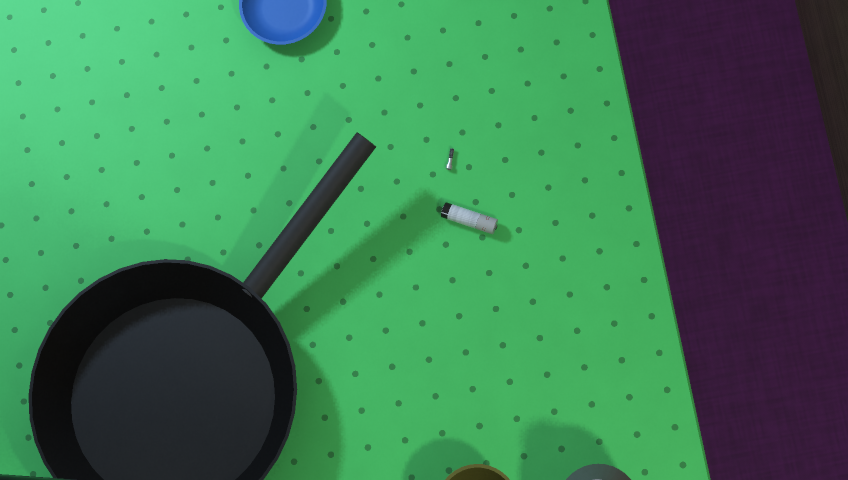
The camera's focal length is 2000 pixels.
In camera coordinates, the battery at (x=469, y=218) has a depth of 1.79m.
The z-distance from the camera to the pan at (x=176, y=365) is 1.79m.
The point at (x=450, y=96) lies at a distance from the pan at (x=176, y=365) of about 0.35m.
